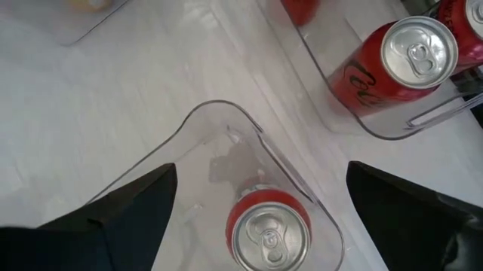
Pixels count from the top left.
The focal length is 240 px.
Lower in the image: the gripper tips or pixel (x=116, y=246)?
pixel (x=116, y=246)
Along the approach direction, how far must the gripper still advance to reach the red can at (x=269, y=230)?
approximately 40 millimeters
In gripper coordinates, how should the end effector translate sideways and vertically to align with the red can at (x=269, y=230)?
right: 10 millimeters / down: 67 millimeters
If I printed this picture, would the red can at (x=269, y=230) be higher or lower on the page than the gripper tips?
lower
